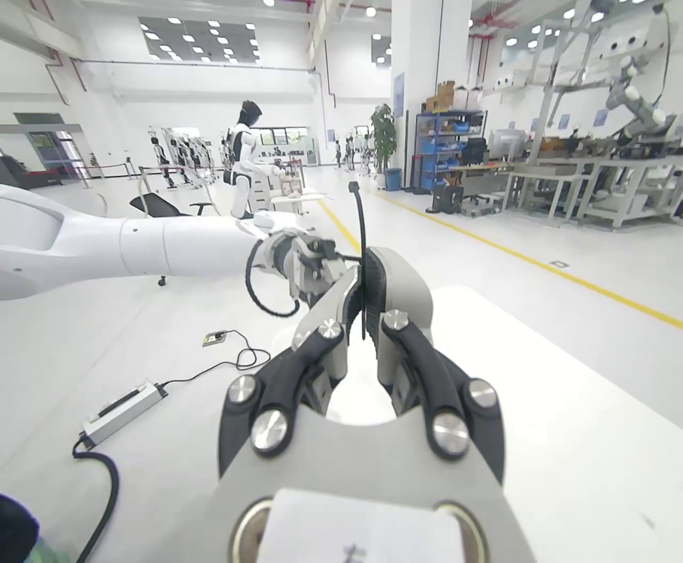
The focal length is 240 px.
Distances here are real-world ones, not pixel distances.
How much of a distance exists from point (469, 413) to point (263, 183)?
358.4 cm

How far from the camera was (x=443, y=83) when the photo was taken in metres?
4.417

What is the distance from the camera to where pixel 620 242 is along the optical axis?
105.30 inches

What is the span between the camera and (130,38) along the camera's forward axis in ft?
17.040

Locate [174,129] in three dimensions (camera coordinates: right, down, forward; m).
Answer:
(-4.729, -3.381, 5.980)

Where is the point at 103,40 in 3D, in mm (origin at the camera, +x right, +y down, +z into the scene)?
(-5631, -4858, 5100)

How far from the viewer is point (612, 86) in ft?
8.674

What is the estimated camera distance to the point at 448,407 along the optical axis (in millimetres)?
64

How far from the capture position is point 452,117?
4541 mm

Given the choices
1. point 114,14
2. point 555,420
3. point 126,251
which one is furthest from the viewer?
point 114,14

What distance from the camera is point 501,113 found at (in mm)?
4711

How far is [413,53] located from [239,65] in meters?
4.329

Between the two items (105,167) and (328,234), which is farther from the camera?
(105,167)

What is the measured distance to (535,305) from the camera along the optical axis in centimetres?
176.4

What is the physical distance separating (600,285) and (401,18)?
5.519 metres

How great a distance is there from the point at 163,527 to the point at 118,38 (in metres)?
8.646

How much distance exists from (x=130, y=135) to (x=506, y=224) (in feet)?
27.736

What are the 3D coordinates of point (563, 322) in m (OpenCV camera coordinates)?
(1.350, 0.399, 1.593)

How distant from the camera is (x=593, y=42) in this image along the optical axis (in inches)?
129.08

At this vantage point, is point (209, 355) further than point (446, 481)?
Yes

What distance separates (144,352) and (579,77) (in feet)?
19.371

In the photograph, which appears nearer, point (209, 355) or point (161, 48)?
point (209, 355)

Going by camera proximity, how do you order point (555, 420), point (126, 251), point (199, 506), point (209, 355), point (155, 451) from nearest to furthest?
point (126, 251)
point (555, 420)
point (199, 506)
point (155, 451)
point (209, 355)
